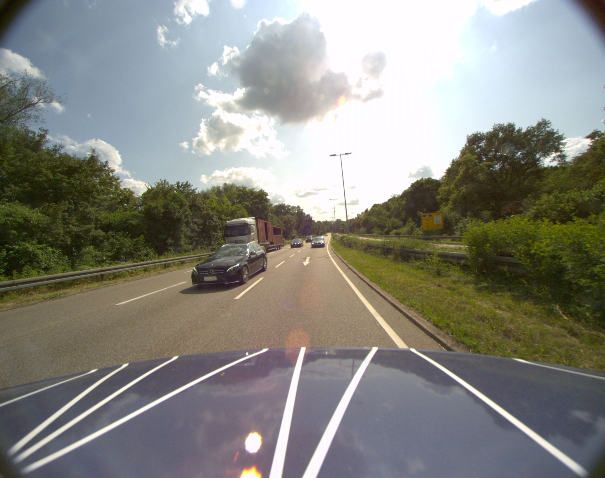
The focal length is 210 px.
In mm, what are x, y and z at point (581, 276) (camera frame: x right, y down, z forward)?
(3768, 482, 2882)

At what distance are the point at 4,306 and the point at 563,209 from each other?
30262 mm

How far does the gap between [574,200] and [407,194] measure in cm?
5492

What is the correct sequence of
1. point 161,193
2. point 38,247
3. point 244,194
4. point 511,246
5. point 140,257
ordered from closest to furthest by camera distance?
point 511,246 → point 38,247 → point 140,257 → point 161,193 → point 244,194

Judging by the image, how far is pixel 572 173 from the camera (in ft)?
116

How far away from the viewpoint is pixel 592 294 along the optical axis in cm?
279

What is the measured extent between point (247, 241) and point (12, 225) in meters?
12.7

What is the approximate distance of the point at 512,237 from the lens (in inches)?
156

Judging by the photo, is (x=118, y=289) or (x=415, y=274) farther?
(x=118, y=289)

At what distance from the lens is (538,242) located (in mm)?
4158

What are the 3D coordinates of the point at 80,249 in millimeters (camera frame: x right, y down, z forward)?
(-13184, 480, 12551)

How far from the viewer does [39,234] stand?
10.8 metres

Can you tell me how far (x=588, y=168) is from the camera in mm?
28863

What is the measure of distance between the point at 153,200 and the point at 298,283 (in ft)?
65.8

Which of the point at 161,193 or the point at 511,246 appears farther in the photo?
the point at 161,193

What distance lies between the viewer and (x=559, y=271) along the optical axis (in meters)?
3.10

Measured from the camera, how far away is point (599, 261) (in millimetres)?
2780

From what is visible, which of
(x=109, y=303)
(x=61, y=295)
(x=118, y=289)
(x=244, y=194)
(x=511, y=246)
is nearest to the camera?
(x=511, y=246)

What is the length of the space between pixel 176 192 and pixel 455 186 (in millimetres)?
36742

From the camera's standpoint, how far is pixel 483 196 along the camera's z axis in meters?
31.9

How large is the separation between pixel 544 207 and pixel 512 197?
16.3 meters

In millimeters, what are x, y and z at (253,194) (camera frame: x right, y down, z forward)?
(-11552, -10797, 48653)

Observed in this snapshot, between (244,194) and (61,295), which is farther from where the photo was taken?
(244,194)
